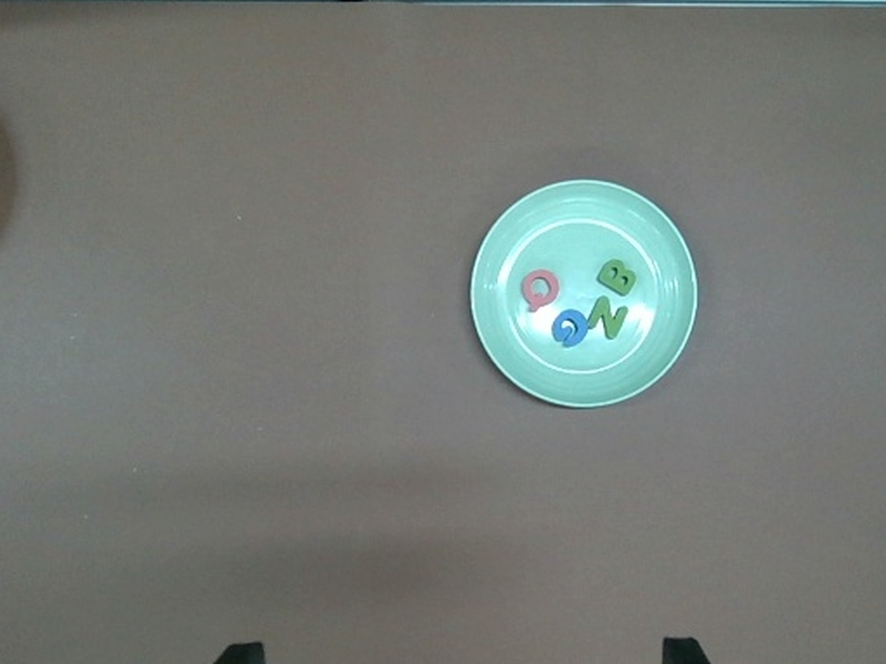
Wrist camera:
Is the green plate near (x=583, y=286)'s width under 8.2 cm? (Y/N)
N
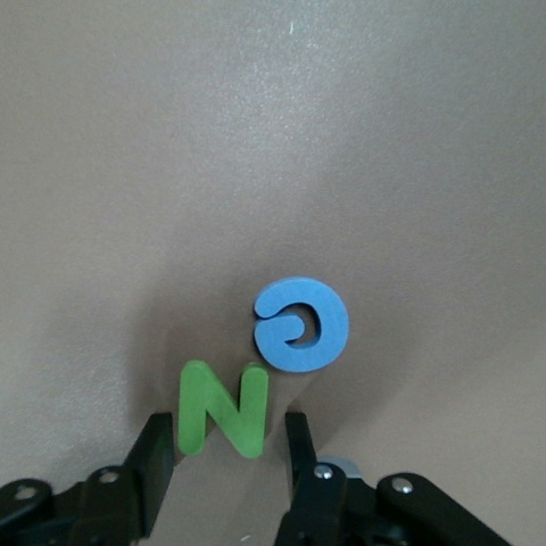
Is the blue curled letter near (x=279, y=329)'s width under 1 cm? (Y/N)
N
